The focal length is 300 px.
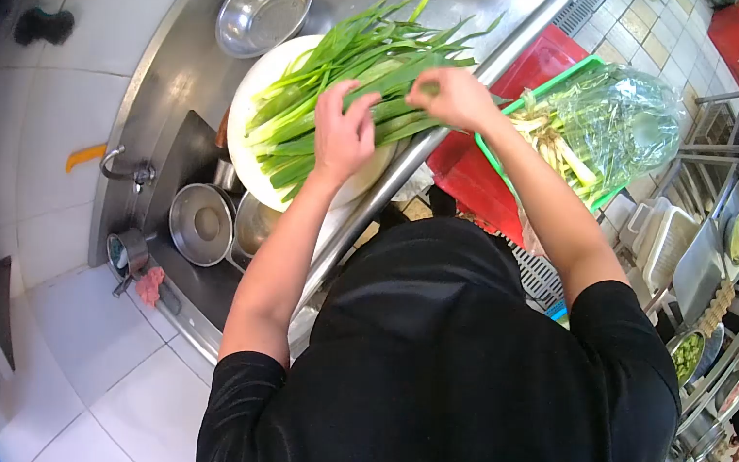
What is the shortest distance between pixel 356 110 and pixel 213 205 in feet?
2.44

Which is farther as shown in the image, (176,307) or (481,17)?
(176,307)

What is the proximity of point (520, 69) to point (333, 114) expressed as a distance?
0.67 metres

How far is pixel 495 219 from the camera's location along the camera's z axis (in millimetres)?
849

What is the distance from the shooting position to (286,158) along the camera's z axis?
1.761ft

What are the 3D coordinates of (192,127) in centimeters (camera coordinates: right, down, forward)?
(-55.4, -31.6, 77.1)

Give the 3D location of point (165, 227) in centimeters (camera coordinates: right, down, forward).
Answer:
(-78.6, -1.8, 95.5)

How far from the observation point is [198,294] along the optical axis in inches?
38.04

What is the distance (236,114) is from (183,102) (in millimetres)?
299

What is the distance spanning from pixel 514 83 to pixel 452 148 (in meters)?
0.28

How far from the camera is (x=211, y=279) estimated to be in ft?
3.16

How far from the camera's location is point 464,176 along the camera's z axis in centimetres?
83.3

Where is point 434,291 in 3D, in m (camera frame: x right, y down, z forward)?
(0.069, 0.064, 0.310)

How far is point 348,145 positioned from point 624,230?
1358mm

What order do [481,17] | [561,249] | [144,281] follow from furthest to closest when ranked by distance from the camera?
[144,281] > [481,17] > [561,249]

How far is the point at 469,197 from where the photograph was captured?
84.2 cm

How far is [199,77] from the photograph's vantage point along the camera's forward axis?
64.0 centimetres

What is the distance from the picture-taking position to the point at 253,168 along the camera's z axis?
1.831 feet

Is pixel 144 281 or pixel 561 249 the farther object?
pixel 144 281

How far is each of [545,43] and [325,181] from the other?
828mm

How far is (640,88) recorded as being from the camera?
444 mm

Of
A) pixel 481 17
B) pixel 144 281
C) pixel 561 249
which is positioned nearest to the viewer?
pixel 561 249
